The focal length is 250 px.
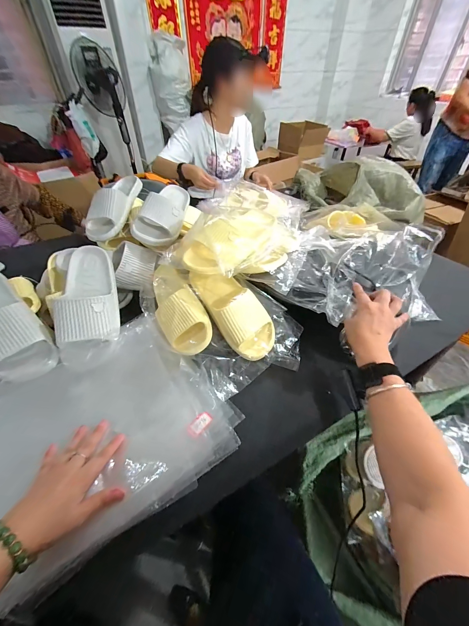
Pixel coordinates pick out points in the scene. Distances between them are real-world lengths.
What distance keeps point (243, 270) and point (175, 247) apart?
19.0cm

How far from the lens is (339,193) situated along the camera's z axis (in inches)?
43.58

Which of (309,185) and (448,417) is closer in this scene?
(448,417)

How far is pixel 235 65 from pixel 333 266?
1039mm

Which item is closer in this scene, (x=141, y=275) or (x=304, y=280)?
(x=304, y=280)

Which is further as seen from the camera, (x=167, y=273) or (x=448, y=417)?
(x=448, y=417)

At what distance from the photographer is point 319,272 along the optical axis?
56.8cm

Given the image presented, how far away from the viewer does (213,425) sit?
41.7 centimetres

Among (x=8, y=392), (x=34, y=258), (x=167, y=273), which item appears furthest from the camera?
(x=34, y=258)

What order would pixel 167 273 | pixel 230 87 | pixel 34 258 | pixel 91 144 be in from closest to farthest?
1. pixel 167 273
2. pixel 34 258
3. pixel 230 87
4. pixel 91 144

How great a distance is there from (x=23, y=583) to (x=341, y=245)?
2.734 feet

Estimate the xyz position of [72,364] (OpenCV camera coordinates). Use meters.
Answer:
(-0.312, 0.100, 0.487)

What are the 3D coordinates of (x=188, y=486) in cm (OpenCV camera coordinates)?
(-6.6, 24.9, 36.4)

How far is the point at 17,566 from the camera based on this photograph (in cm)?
26.4

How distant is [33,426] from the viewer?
431 millimetres

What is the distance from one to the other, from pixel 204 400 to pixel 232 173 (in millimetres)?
1195

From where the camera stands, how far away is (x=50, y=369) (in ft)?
1.587

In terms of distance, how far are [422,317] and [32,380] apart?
2.771 ft

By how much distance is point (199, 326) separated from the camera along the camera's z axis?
502mm

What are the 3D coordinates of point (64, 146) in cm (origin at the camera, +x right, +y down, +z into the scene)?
(-141.3, -138.0, 210.2)

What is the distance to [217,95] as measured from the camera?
107.6 centimetres

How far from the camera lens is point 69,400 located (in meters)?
0.465

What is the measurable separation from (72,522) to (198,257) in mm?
447
